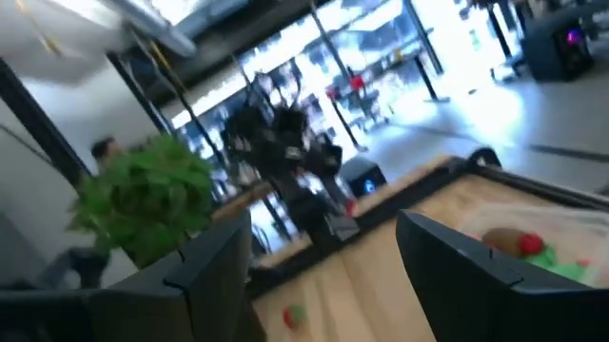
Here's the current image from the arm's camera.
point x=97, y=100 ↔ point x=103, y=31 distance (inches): 26.5
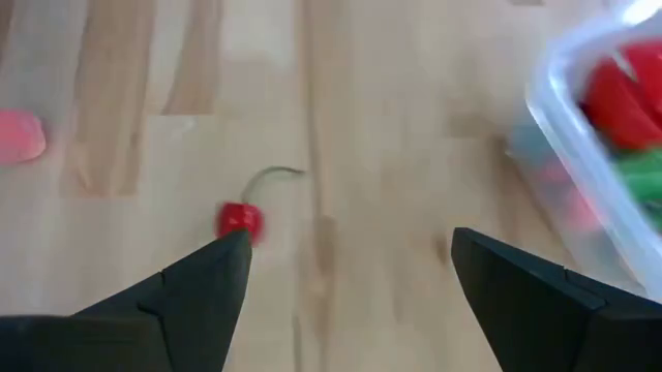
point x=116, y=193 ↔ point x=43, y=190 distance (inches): 1.6
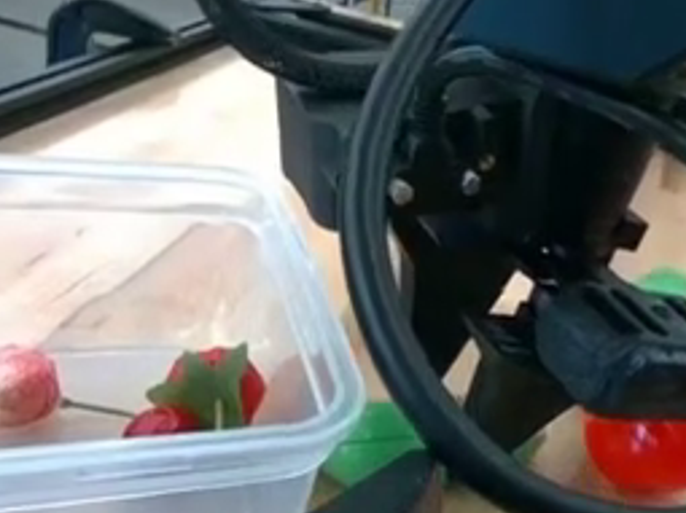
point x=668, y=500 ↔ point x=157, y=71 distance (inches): 16.2
